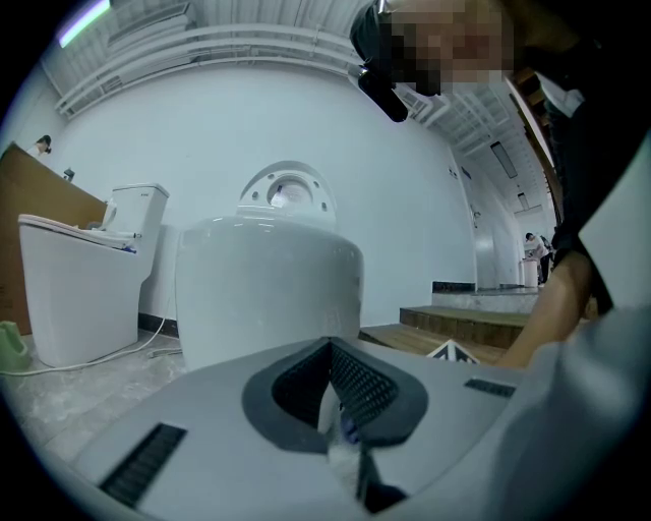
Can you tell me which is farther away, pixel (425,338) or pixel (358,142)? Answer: pixel (358,142)
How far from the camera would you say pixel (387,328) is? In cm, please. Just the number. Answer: 84.8
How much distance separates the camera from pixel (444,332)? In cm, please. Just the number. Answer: 63.2
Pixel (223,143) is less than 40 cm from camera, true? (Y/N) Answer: N
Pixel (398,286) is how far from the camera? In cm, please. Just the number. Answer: 96.8
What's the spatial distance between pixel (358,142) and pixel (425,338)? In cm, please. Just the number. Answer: 138.8
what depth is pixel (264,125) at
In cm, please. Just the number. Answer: 80.9
